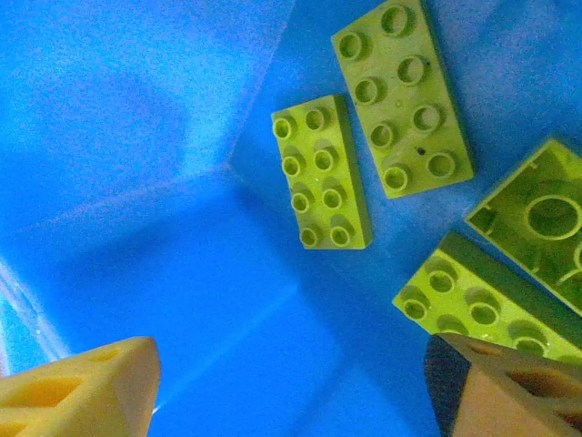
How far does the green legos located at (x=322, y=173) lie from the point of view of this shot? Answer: 15.2 cm.
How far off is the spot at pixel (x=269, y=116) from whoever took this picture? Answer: 16.7 cm.
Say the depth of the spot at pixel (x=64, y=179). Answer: 12.1 cm.
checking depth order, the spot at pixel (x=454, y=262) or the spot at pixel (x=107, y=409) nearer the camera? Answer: The spot at pixel (x=107, y=409).
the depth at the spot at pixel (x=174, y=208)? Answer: 15.8 cm.
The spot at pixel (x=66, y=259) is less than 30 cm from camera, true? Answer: Yes.
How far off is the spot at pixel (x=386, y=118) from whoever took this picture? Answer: 12.7 cm.
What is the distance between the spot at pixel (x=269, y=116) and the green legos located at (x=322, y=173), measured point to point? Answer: 3.9 cm.
